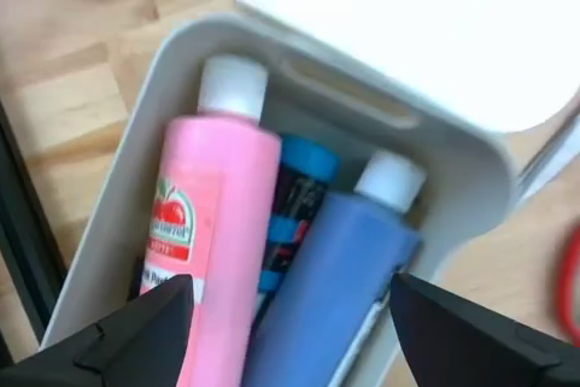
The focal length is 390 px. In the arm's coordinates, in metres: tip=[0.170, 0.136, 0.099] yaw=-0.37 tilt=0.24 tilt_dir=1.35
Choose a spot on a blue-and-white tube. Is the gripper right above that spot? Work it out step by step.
Blue-and-white tube: pixel (334, 302)
Spot straight below the gripper: (286, 243)
Offset right in the image ~ 0.021 m
Offset up in the image ~ -0.024 m
Image right, in the arm's axes = (cos(yaw), sin(yaw)) = (cos(-0.37), sin(-0.37)) = (0.932, -0.362)
Image up, in the arm's axes = (-sin(yaw), cos(yaw)) = (0.362, 0.932)
Move = offset right * image right + offset up * image up = 0.021 * (0.932, -0.362) + (-0.024) * (0.362, 0.932) = (0.011, -0.030) m
Goal = tip + move = (0.170, 0.136) + (0.011, -0.030) = (0.181, 0.106) m
Distance to move = sqrt(0.011**2 + (-0.030)**2) = 0.032 m
Lined up (within 0.02 m)? 0.032 >= 0.02, so no
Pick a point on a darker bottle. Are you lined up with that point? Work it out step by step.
Darker bottle: pixel (294, 199)
Spot straight below the gripper: (286, 243)
Offset right in the image ~ 0.004 m
Offset up in the image ~ 0.021 m
Image right, in the arm's axes = (cos(yaw), sin(yaw)) = (cos(-0.37), sin(-0.37)) = (0.932, -0.362)
Image up, in the arm's axes = (-sin(yaw), cos(yaw)) = (0.362, 0.932)
Move = offset right * image right + offset up * image up = 0.004 * (0.932, -0.362) + 0.021 * (0.362, 0.932) = (0.011, 0.018) m
Goal = tip + move = (0.170, 0.136) + (0.011, 0.018) = (0.181, 0.154) m
Distance to move = sqrt(0.011**2 + 0.018**2) = 0.021 m
Lined up (within 0.02 m)? 0.021 >= 0.02, so no
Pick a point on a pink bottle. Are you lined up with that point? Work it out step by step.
Pink bottle: pixel (208, 230)
Spot straight below the gripper: (286, 243)
Offset right in the image ~ -0.030 m
Offset up in the image ~ 0.011 m
Image right, in the arm's axes = (cos(yaw), sin(yaw)) = (cos(-0.37), sin(-0.37)) = (0.932, -0.362)
Image up, in the arm's axes = (-sin(yaw), cos(yaw)) = (0.362, 0.932)
Move = offset right * image right + offset up * image up = -0.030 * (0.932, -0.362) + 0.011 * (0.362, 0.932) = (-0.024, 0.021) m
Goal = tip + move = (0.170, 0.136) + (-0.024, 0.021) = (0.146, 0.157) m
Distance to move = sqrt((-0.024)**2 + 0.021**2) = 0.032 m
Lined up (within 0.02 m)? 0.032 >= 0.02, so no
